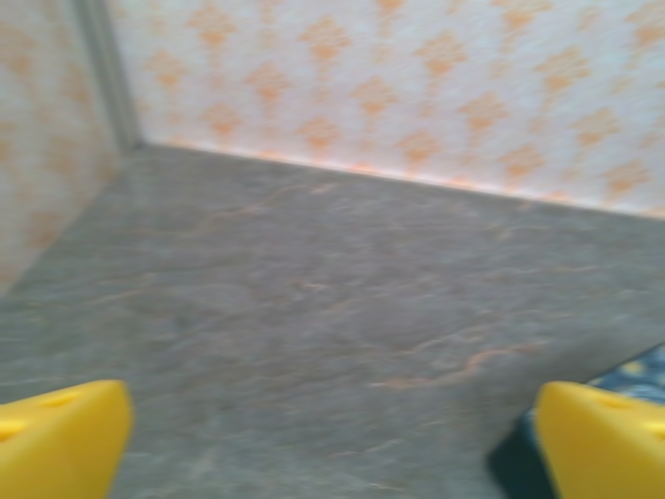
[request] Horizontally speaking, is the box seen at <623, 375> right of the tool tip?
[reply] Yes.
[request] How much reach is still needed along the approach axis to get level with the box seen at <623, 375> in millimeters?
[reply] 153mm along the approach axis.
